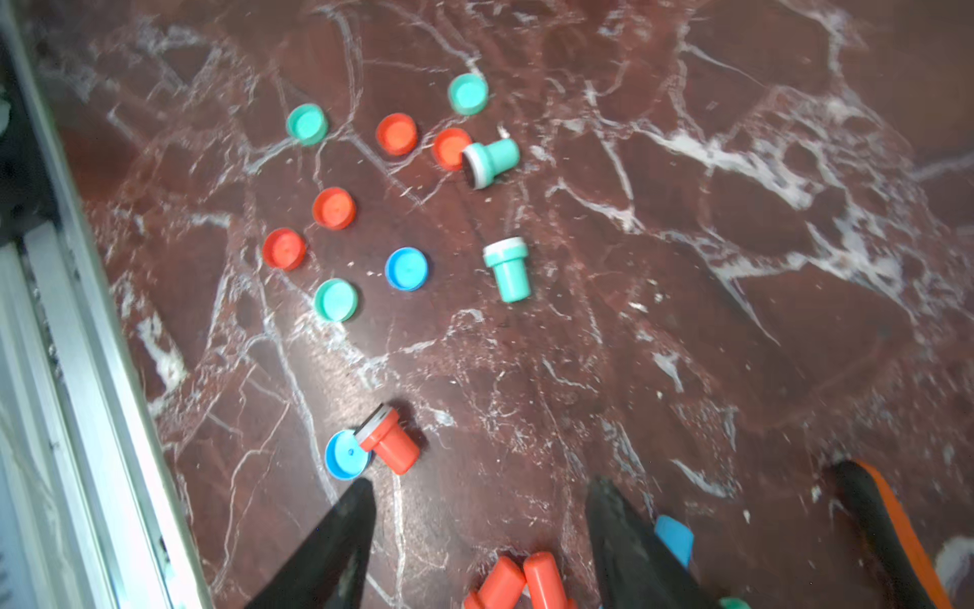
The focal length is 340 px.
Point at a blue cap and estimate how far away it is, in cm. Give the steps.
Pixel: (407, 267)
Edge pixels: (385, 269), (428, 269)
Size in the image = 428 - 385 = 43 px
True size ≈ 2.9 cm
Distance from the camera = focal length × true size / size in the image = 340 × 2.9 / 43 = 22.9 cm
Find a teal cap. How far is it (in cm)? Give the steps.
Pixel: (336, 297)
Edge pixels: (321, 285), (351, 315)
Size in the image = √((351 - 321)² + (315 - 285)²) = 42 px
True size ≈ 2.9 cm
Distance from the camera = focal length × true size / size in the image = 340 × 2.9 / 42 = 23.5 cm
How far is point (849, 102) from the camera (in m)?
0.23
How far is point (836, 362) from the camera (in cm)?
20.4
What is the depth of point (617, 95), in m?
0.24
